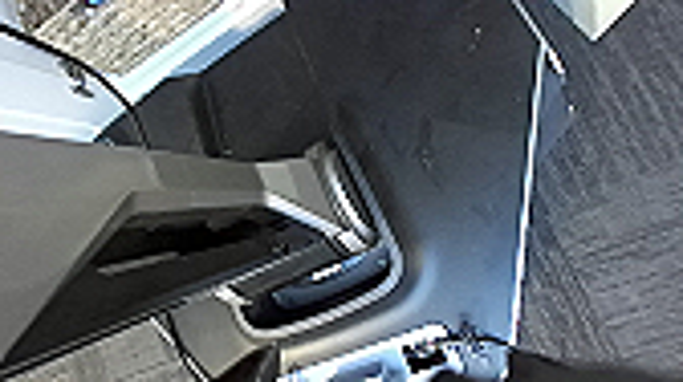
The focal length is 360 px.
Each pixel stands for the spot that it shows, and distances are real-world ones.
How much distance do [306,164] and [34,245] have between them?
0.227 m

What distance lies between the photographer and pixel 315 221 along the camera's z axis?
304mm

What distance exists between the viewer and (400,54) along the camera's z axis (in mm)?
422

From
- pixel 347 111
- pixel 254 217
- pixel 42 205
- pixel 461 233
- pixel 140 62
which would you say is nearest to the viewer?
pixel 42 205

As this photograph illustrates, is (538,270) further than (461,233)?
Yes

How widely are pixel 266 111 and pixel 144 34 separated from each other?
1.326 feet

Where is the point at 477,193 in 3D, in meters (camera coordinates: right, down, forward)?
(0.154, -0.001, 0.375)

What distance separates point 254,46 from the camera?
0.559 meters

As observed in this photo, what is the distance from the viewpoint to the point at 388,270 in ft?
1.414

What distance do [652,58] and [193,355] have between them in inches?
33.53

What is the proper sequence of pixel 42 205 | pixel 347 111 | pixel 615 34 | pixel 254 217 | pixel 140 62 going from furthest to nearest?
pixel 140 62, pixel 615 34, pixel 347 111, pixel 254 217, pixel 42 205

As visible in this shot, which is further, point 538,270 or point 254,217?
point 538,270

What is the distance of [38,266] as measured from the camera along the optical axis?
4.40 inches

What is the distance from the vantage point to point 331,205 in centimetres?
33.1

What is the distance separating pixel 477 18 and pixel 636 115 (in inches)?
15.77

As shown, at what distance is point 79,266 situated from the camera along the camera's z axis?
12.7 cm

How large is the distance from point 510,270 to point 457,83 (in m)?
0.208

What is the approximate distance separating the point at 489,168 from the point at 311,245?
0.209 metres

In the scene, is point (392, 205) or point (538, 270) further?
point (538, 270)

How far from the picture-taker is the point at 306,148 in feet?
1.575

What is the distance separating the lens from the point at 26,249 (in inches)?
4.34

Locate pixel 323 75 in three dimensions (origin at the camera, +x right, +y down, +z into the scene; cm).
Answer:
(-1.1, -15.4, 45.8)

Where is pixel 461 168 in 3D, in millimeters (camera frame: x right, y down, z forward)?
(140, -28, 383)
